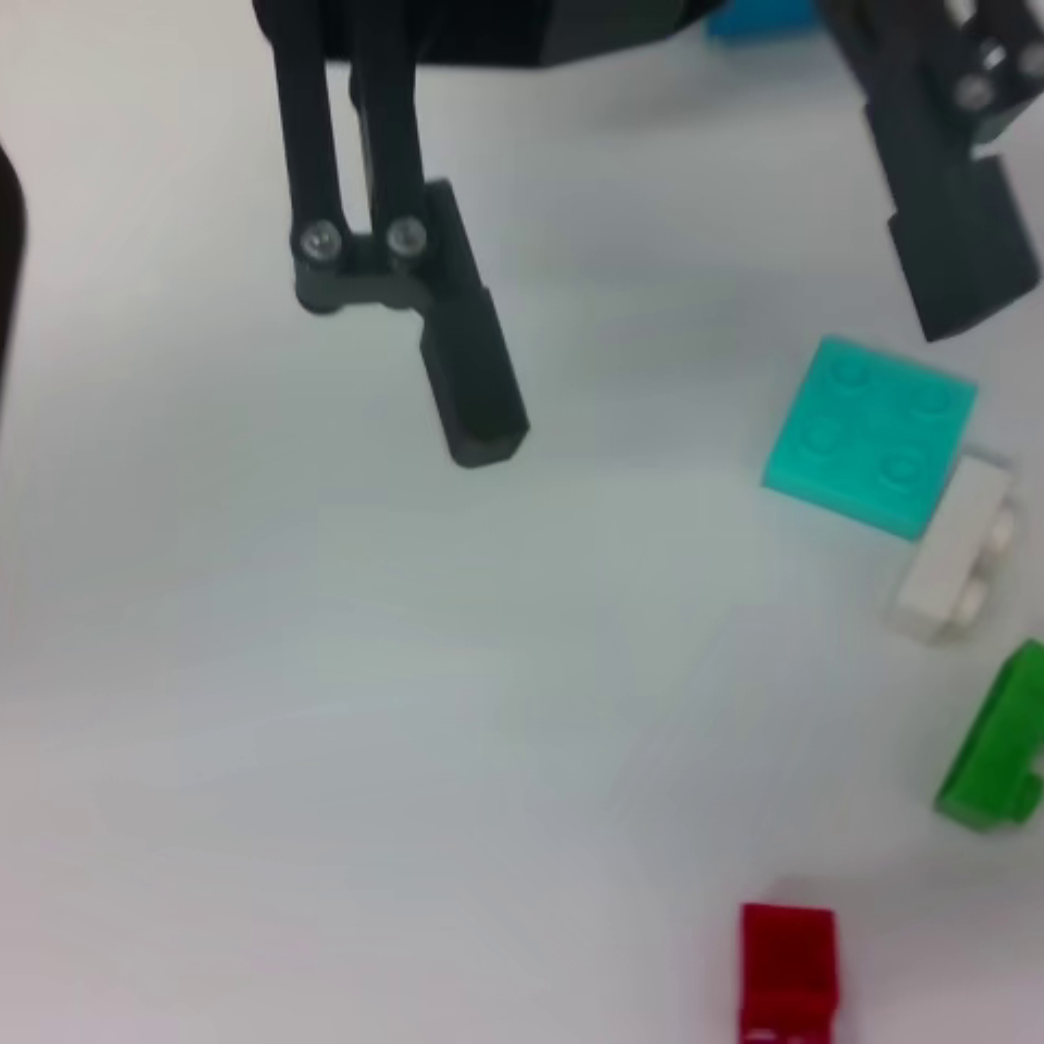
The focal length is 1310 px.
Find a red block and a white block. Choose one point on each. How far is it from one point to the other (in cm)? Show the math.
Red block: at (784, 966), depth ≈ 22.7 cm
White block: at (955, 557), depth ≈ 24.4 cm
Difference in the image plane ≈ 7.8 cm
Depth difference = 24.4 − 22.7 = 1.7 cm
Straight-line distance = √(difference in the image plane² + depth difference²) = √(7.8² + 1.7²) = 8.0 cm
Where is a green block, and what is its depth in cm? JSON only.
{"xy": [1005, 734], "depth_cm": 22.9}
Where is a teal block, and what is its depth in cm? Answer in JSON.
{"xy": [871, 436], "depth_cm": 25.6}
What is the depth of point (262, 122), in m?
0.313
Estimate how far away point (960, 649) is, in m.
0.247
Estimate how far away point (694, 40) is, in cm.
30.6
